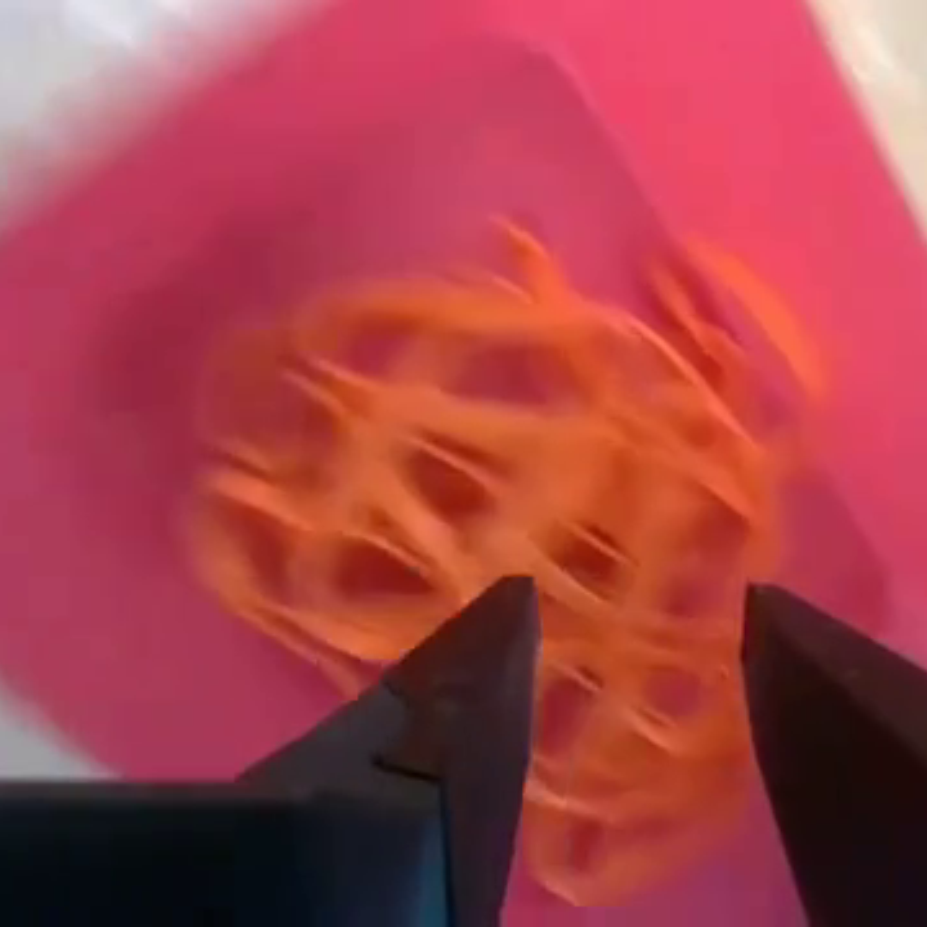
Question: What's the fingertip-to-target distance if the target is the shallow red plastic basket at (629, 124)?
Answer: 10.0 cm

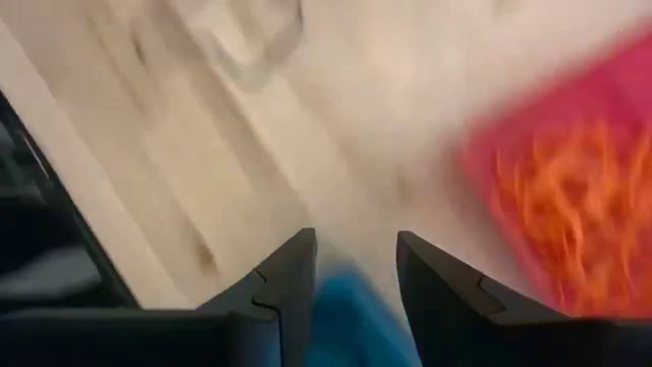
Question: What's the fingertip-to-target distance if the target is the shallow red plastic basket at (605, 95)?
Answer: 21.5 cm

